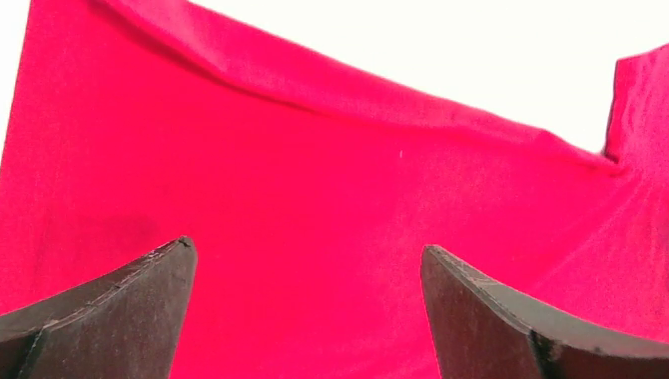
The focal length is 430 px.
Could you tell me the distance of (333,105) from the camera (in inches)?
9.16

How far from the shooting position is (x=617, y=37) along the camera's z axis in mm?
338

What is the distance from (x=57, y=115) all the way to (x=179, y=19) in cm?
6.6

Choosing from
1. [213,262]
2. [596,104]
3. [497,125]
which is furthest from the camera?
[596,104]

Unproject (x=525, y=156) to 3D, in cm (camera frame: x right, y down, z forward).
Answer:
(13.4, -2.3, 30.8)

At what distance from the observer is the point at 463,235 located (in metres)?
0.292

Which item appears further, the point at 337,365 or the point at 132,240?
the point at 337,365

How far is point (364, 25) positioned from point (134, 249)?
0.164 meters

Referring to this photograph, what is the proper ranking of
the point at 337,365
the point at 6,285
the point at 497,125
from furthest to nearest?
the point at 497,125 → the point at 337,365 → the point at 6,285

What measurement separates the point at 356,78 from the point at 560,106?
6.79 inches

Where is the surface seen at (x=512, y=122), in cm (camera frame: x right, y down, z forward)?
(12.0, -4.5, 29.6)

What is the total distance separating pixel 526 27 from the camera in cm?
29.1

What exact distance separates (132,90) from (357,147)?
11.8cm

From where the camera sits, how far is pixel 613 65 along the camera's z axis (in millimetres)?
341

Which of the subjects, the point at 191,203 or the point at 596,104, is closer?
the point at 191,203

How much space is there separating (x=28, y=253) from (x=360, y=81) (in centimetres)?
17.9

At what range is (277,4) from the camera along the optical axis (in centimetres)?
21.1

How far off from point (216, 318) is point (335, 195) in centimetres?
9.1

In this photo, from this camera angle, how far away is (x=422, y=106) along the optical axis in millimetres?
260

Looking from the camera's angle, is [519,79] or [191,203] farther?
[519,79]

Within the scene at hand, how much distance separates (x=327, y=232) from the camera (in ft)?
0.796

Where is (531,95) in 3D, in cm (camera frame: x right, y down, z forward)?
(13.6, -6.4, 30.3)

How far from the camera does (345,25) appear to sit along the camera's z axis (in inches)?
9.04
